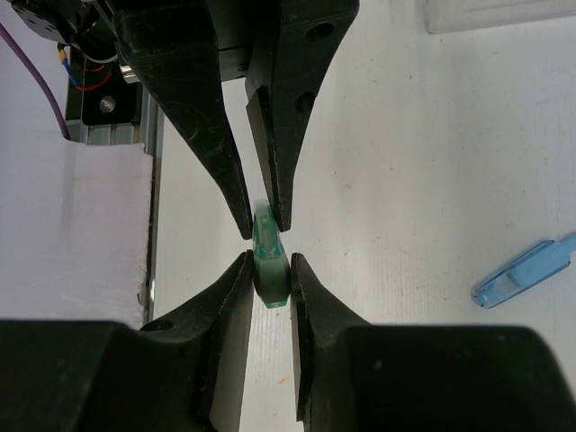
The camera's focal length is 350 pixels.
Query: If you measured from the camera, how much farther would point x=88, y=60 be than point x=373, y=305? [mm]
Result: 73 mm.
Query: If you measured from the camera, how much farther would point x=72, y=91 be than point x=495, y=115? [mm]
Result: 90 mm.
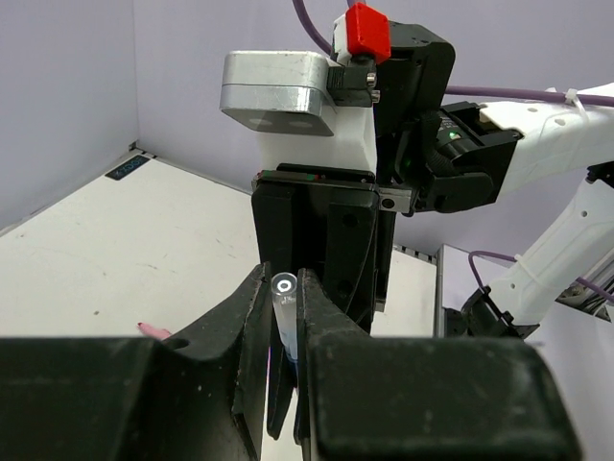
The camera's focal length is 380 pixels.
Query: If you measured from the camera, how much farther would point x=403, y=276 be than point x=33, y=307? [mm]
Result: 215 mm.
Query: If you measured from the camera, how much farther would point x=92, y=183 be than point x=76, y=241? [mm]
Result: 117 mm.
